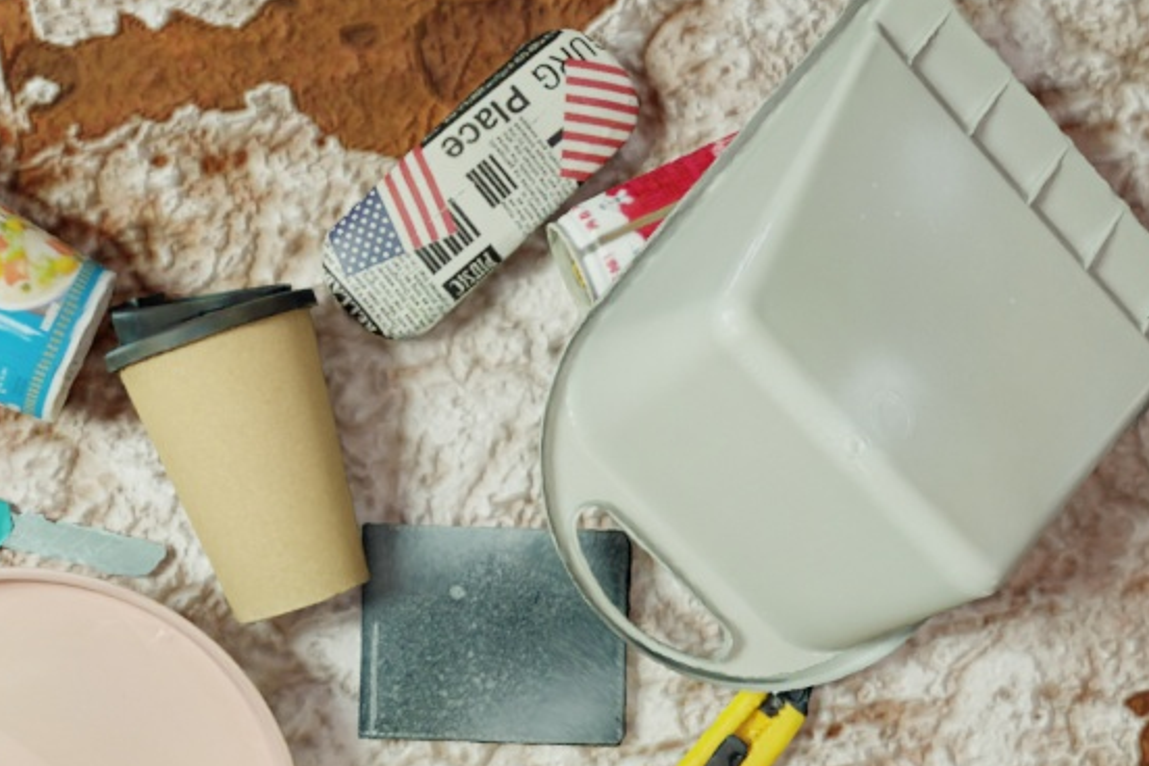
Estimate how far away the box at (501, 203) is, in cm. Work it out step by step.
Edges: (342, 309), (616, 58)
True size across the view ≈ 16.3 cm
Apparent size = sqrt((616 - 342)^2 + (309 - 58)^2) = 372 px
Focal length ≈ 1910 px
Distance = focal length * true size / apparent size = 1910 * 16.3 / 372 = 83.7 cm
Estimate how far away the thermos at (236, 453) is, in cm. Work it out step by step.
Edges: (204, 295), (268, 619)
True size across the view ≈ 14.0 cm
Apparent size = sqrt((268 - 204)^2 + (619 - 295)^2) = 330 px
Distance = focal length * true size / apparent size = 1910 * 14.0 / 330 = 81.0 cm
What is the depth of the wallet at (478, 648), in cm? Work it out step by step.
Edges: (360, 646), (626, 646)
True size across the view ≈ 11.8 cm
Apparent size = 626 - 360 = 266 px
Distance = focal length * true size / apparent size = 1910 * 11.8 / 266 = 84.7 cm
